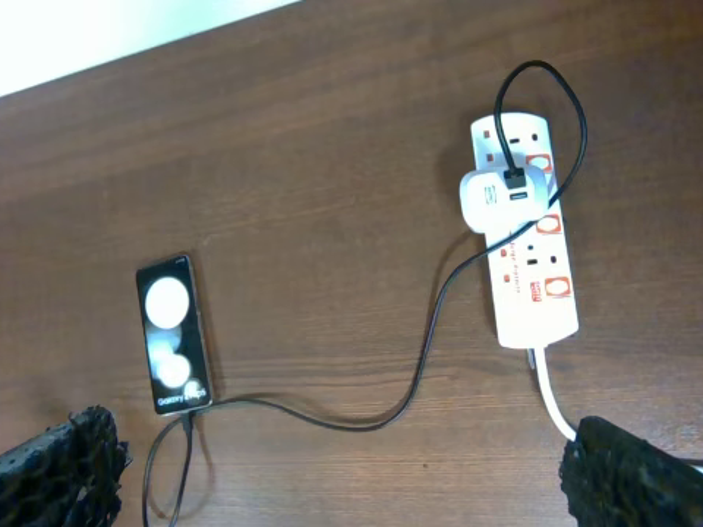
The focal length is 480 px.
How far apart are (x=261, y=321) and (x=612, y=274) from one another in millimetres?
336

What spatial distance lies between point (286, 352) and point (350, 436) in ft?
0.34

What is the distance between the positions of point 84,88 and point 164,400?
41.1 centimetres

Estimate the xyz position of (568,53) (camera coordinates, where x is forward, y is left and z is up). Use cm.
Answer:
(44.4, -20.4, 19.8)

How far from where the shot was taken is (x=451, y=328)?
44.3 centimetres

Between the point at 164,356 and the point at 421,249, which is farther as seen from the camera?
the point at 164,356

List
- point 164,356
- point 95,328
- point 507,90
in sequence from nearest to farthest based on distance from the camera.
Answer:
point 507,90
point 164,356
point 95,328

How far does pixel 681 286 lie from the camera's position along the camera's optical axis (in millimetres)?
396

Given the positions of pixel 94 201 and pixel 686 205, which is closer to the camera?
pixel 686 205

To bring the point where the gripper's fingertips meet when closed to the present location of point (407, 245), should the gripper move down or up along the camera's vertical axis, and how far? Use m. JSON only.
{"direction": "up", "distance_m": 0.052}

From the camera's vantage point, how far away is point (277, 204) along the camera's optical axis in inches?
19.98

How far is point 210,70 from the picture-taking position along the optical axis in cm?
55.4

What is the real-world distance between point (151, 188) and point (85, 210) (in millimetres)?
98

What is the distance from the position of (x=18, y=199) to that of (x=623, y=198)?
0.70m

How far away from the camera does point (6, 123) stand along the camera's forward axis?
63.6 cm

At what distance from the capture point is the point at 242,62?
21.36 inches

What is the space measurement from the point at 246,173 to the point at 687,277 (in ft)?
1.41

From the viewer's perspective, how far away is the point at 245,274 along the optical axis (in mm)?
508

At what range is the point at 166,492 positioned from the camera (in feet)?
1.65

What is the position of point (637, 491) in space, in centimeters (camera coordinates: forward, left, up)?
(7.5, -4.5, -3.6)

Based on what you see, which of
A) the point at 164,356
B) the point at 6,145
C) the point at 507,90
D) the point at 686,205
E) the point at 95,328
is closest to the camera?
the point at 686,205

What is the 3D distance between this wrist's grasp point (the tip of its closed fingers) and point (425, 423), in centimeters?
36.9

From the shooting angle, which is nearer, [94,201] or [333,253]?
[333,253]

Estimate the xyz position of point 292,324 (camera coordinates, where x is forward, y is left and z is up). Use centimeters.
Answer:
(48.7, 6.1, -6.2)

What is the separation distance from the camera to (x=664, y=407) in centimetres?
39.0

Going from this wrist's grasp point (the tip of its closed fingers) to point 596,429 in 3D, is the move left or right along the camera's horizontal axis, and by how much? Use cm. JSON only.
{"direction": "right", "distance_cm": 4.6}

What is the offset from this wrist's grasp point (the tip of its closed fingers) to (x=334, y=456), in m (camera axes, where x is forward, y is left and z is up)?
(0.364, 0.016, -0.152)
